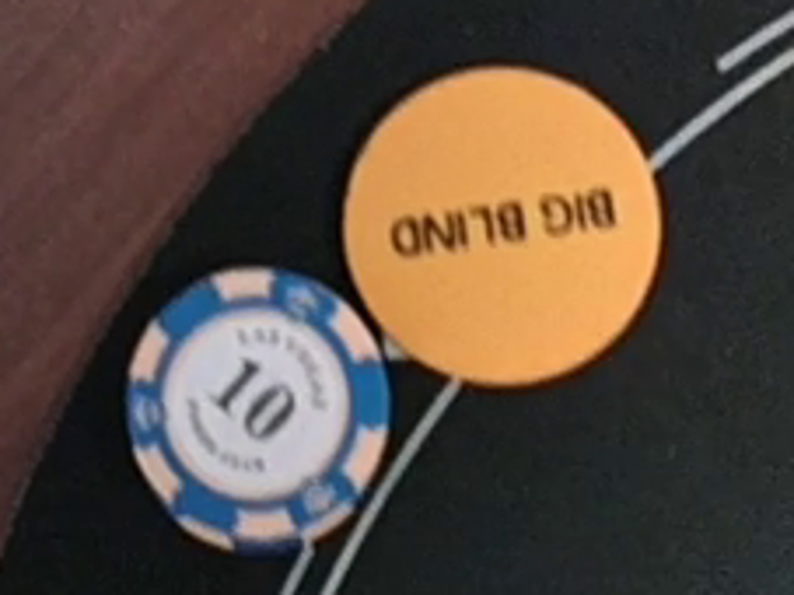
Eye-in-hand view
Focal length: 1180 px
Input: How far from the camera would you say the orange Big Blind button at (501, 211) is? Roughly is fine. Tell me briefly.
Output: Roughly 18 centimeters from the viewpoint.
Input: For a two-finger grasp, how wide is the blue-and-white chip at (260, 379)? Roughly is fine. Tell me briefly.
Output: Something like 4 centimeters.
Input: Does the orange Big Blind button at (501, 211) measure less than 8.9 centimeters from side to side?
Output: Yes.
